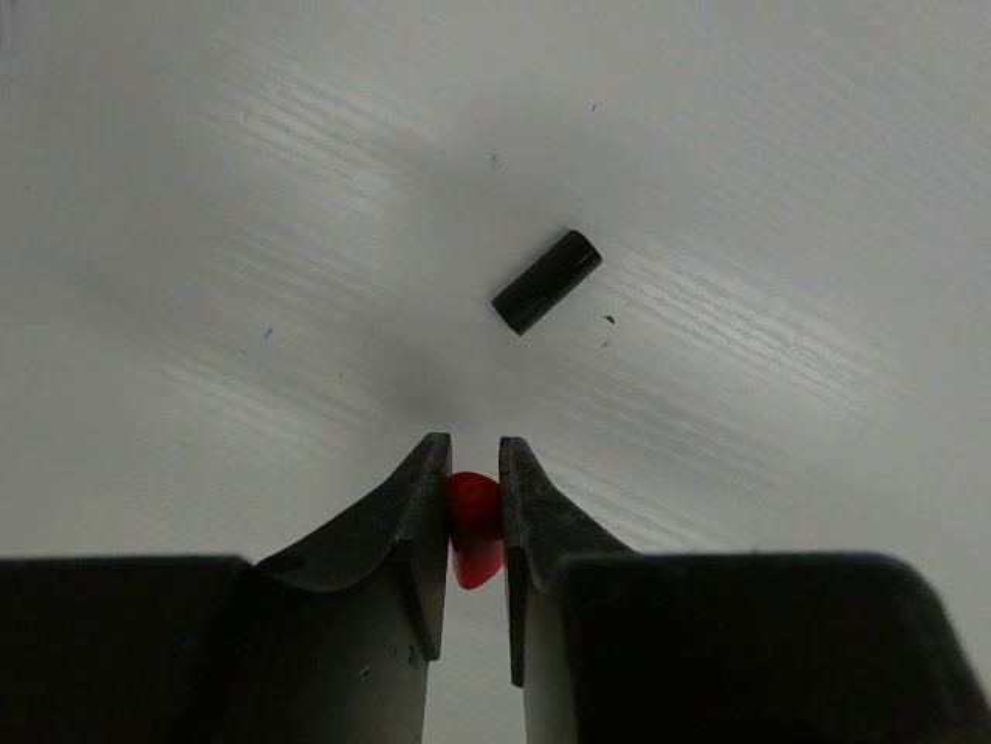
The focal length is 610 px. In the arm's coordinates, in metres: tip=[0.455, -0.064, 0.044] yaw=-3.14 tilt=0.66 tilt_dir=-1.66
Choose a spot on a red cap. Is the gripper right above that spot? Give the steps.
Red cap: at (474, 524)
Where the gripper would land: (476, 446)
Offset right in the picture ≈ -0.001 m
Offset up in the picture ≈ -0.008 m
Picture right, in the arm's axes = (cos(yaw), sin(yaw)) = (cos(-3.14), sin(-3.14)) = (-1.000, -0.002)
Picture up, in the arm's axes = (-sin(yaw), cos(yaw)) = (0.002, -1.000)
Move = offset right × picture right + offset up × picture up = -0.001 × (-1.000, -0.002) + (-0.008) × (0.002, -1.000) = (0.001, 0.008) m
New position = tip + move = (0.455, -0.064) + (0.001, 0.008) = (0.456, -0.056) m
Length of the move = √(0.001² + 0.008²) = 0.008 m
Lined up (within 0.02 m)? 0.008 < 0.02, so yes
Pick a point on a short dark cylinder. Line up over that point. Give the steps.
Short dark cylinder: at (545, 282)
Where the gripper would land: (476, 446)
Offset right in the picture ≈ 0.020 m
Offset up in the picture ≈ 0.039 m
Picture right, in the arm's axes = (cos(yaw), sin(yaw)) = (cos(-3.14), sin(-3.14)) = (-1.000, -0.002)
Picture up, in the arm's axes = (-sin(yaw), cos(yaw)) = (0.002, -1.000)
Move = offset right × picture right + offset up × picture up = 0.020 × (-1.000, -0.002) + 0.039 × (0.002, -1.000) = (-0.020, -0.039) m
New position = tip + move = (0.455, -0.064) + (-0.020, -0.039) = (0.435, -0.103) m
Length of the move = √((-0.020)² + (-0.039)²) = 0.044 m
Lined up already (within 0.02 m)? 0.044 ≥ 0.02, so no
